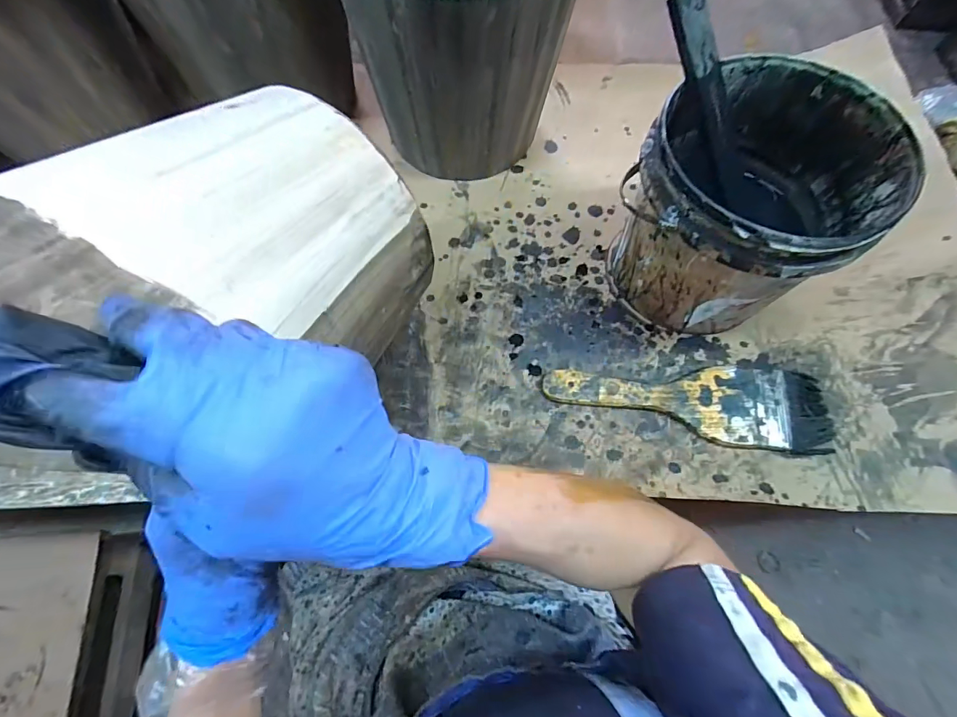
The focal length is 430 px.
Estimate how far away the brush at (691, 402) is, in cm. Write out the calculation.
Edge pixels: (540, 386), (833, 421)
Physical size across the view ≈ 27.4 cm
Apparent size = √((833 - 540)² + (421 - 386)²) = 295 px
Depth = focal length · physical size / apparent size = 430 · 27.4 / 295 = 39.9 cm
